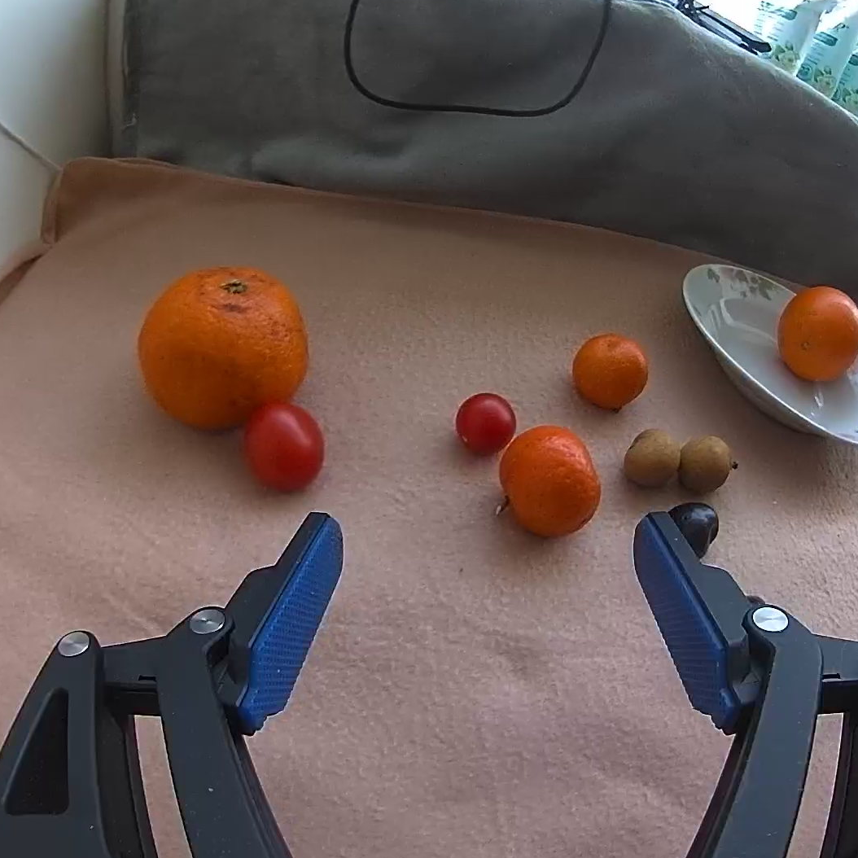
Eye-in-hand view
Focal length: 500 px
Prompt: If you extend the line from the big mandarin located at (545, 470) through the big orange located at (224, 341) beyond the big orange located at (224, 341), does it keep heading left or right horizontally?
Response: left

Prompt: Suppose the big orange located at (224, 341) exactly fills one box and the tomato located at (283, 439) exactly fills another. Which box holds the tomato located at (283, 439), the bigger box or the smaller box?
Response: the smaller box

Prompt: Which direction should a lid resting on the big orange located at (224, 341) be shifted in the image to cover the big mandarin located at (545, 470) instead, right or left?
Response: right

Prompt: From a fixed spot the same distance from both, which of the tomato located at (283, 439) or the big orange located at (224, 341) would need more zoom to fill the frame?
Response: the tomato

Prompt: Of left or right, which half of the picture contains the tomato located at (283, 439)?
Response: left

